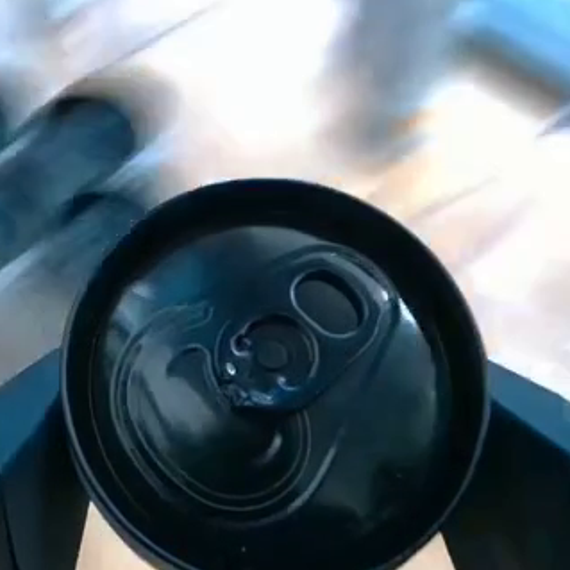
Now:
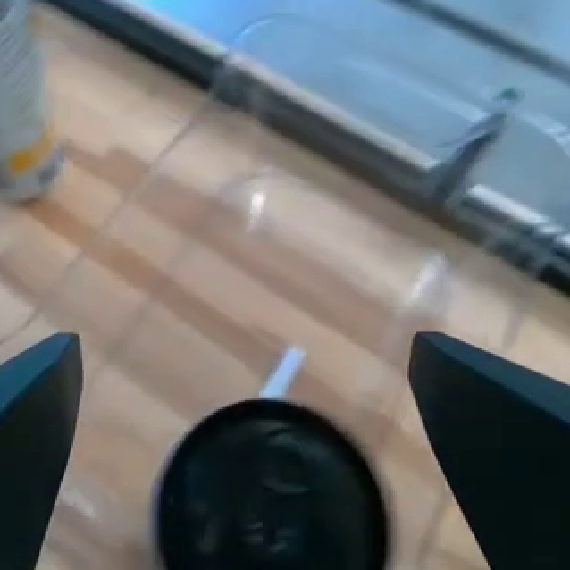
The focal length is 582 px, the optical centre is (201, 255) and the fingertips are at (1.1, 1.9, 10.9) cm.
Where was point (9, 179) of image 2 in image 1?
[382, 144]
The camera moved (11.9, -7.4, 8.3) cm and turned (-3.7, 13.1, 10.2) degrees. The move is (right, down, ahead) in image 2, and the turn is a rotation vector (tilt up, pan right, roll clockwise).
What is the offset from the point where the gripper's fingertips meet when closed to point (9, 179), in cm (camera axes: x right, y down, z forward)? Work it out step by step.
Match in image 1: (382, 144)
Lens distortion: small
With the camera's turn undone = (382, 144) rotated by (3.7, -13.1, -10.2) degrees = (221, 92)
Shift in x = 221 - 9 = 212 px
Pixels from centre = 221 - 201 = 20 px
Depth = (focal length * move right - pixels from centre * move ahead) / shift = (582 * 11.9 - 20 * 8.3) / 212 = (6925.8 - 166) / 212 = 6759.8 / 212 = 31.9 cm
Right of the camera = (x - centre x) * depth / focal length = (9 - 201) * 31.9 / 582 = -10.5 cm
Down from the camera = (y - centre y) * depth / focal length = (179 - 255) * 31.9 / 582 = -4.2 cm
From the fingertips = (right, down, depth) - fingertips = (-10.5, -4.2, 31.9) - (1.1, 1.9, 10.9) = (-11.6, -6.1, 21.0) cm
Between the fingers? no
